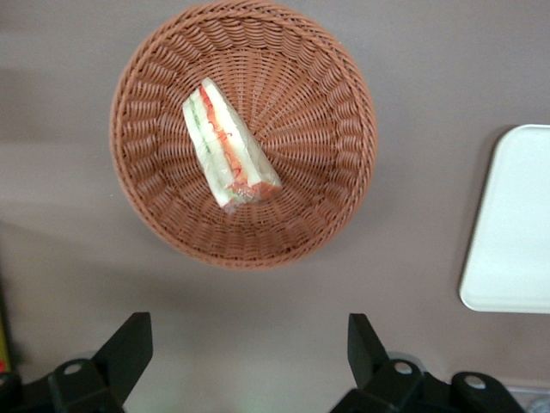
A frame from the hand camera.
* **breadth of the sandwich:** 58 millimeters.
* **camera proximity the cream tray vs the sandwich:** The sandwich.
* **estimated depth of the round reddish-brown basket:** 411 millimeters.
